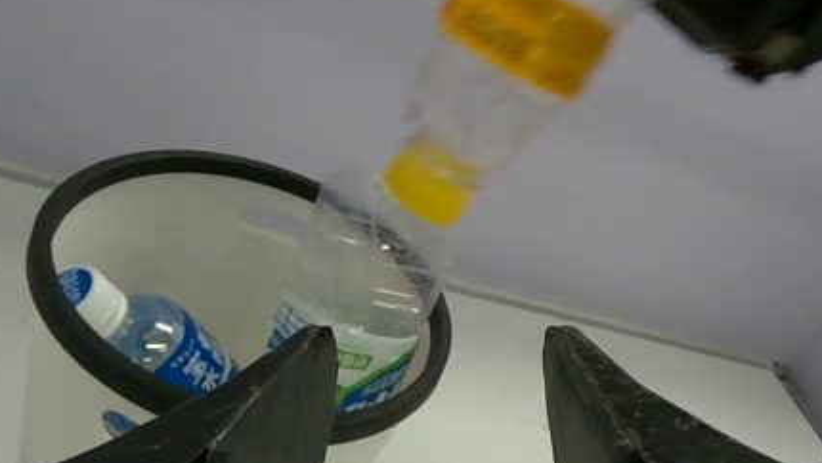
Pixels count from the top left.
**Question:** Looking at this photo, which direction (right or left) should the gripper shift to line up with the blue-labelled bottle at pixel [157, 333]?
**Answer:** left

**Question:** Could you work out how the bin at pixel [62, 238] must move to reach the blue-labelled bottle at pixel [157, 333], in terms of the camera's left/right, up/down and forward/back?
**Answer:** right by 29 millimeters, down by 45 millimeters, forward by 31 millimeters

